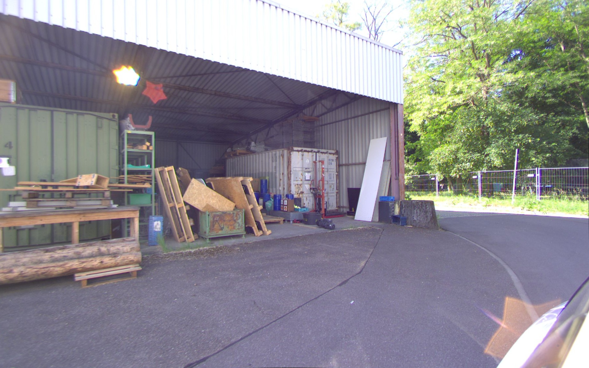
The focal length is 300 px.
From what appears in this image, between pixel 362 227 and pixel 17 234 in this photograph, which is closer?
pixel 17 234

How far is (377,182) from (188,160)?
13.9m

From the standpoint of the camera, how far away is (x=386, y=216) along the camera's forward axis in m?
9.86

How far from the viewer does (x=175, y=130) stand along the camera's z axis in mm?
18287

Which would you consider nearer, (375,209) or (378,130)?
(375,209)

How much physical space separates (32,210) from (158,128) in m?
13.1

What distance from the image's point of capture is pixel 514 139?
1705cm

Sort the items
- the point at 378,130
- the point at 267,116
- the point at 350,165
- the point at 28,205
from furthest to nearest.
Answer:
the point at 267,116 → the point at 350,165 → the point at 378,130 → the point at 28,205

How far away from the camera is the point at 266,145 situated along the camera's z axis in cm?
1458

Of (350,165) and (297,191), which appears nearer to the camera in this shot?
(297,191)

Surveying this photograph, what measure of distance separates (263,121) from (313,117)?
461 centimetres

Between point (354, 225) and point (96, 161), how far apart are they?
6.94 metres

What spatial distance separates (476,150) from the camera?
18.9m

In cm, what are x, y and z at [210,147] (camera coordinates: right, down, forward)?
(-559, -225, 2125)

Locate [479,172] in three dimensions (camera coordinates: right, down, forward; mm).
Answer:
(12635, -532, 20408)

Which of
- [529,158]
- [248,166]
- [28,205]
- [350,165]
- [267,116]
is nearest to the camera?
[28,205]

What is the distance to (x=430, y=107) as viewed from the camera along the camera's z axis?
1685cm

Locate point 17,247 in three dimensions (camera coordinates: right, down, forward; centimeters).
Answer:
(-551, 130, 614)

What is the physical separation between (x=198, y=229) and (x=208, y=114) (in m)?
9.05

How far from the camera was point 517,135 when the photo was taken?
16.9m

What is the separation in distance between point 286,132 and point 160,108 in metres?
5.92

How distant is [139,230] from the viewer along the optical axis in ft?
24.9

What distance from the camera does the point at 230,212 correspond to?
7.21 meters
